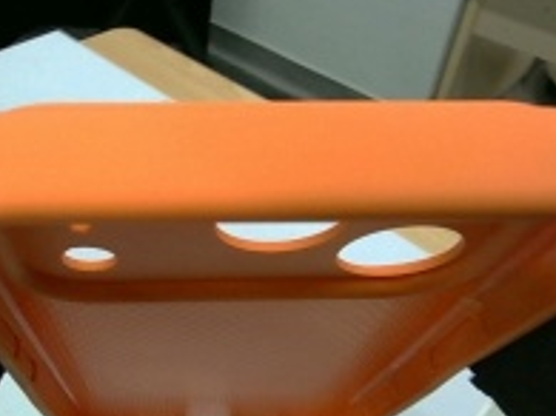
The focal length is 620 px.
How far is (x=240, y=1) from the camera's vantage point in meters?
1.82

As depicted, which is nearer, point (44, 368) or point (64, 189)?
point (64, 189)

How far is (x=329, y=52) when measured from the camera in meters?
1.72

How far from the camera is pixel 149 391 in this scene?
0.13 m

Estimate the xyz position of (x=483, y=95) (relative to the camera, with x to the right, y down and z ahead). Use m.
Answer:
(0.542, -0.302, 1.792)

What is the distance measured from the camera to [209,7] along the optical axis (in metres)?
1.76

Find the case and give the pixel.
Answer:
(278, 160)

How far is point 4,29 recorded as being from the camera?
4.247 feet

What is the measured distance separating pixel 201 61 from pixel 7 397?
1478 mm

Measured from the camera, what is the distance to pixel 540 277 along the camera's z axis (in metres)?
0.07

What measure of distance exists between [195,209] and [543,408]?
0.203 ft

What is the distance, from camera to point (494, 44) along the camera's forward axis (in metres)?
1.52

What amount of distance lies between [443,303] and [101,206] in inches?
2.14

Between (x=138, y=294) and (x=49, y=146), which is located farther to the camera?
(x=138, y=294)

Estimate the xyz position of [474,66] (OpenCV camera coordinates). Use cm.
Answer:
(46.0, -33.7, 158.9)

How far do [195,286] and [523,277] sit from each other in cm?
3.8

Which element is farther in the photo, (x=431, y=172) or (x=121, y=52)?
(x=121, y=52)

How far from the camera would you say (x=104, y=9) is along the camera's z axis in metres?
1.50
